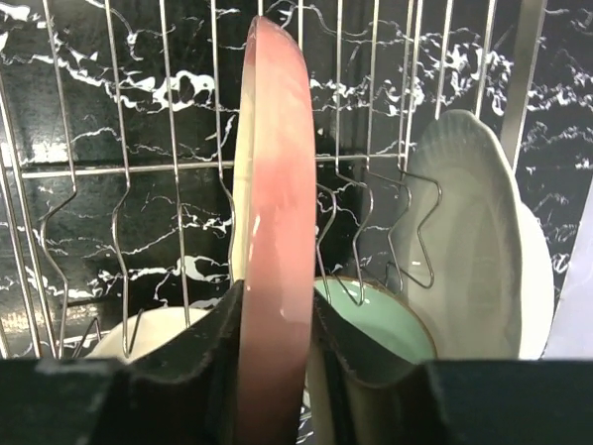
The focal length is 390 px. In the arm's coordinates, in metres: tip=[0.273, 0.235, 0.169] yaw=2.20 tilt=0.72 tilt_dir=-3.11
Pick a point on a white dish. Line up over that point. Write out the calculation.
White dish: pixel (162, 324)
Where the gripper would land: (183, 214)
Offset right in the picture ≈ -0.025 m
Offset up in the picture ≈ -0.080 m
Picture right, in the arm's axes = (cos(yaw), sin(yaw)) = (cos(2.20), sin(2.20)) = (-0.589, 0.808)
Picture up, in the arm's axes = (-sin(yaw), cos(yaw)) = (-0.808, -0.589)
Move = offset right · picture right + offset up · picture up = -0.025 · (-0.589, 0.808) + (-0.080) · (-0.808, -0.589) = (0.079, 0.027) m
Target = tip + move = (0.273, 0.235) + (0.079, 0.027) = (0.352, 0.262) m
Length of the move = √(0.079² + 0.027²) = 0.083 m
Lined up before moving (within 0.02 m)? 0.083 ≥ 0.02, so no
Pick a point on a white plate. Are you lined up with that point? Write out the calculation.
White plate: pixel (470, 163)
Where the gripper would land: (183, 214)
Offset right in the picture ≈ 0.107 m
Offset up in the picture ≈ 0.043 m
Picture right, in the arm's axes = (cos(yaw), sin(yaw)) = (cos(2.20), sin(2.20)) = (-0.589, 0.808)
Picture up, in the arm's axes = (-sin(yaw), cos(yaw)) = (-0.808, -0.589)
Move = offset right · picture right + offset up · picture up = 0.107 · (-0.589, 0.808) + 0.043 · (-0.808, -0.589) = (-0.098, 0.061) m
Target = tip + move = (0.273, 0.235) + (-0.098, 0.061) = (0.175, 0.296) m
Length of the move = √((-0.098)² + 0.061²) = 0.115 m
Lined up (within 0.02 m)? 0.115 ≥ 0.02, so no
